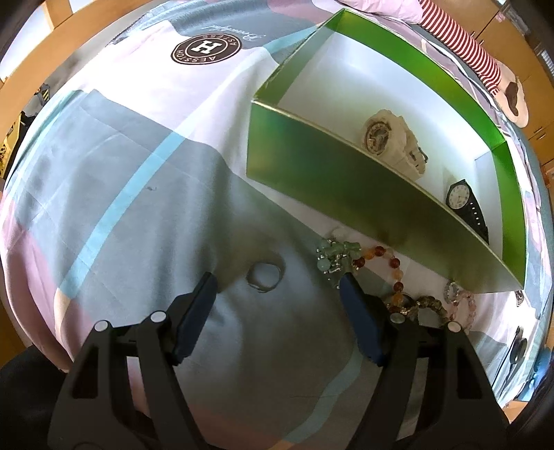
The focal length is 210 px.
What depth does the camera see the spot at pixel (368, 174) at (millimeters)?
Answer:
The spot at pixel (368, 174) sits about 85 mm away.
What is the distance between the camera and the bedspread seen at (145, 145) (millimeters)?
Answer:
The depth is 137 mm.
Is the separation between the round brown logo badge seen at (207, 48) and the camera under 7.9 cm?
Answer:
no
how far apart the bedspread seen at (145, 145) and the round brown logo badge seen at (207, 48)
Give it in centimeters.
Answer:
Around 14.5 cm.
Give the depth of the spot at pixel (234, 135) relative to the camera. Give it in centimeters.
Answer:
14.6 cm.
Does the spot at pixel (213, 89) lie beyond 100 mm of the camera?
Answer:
yes
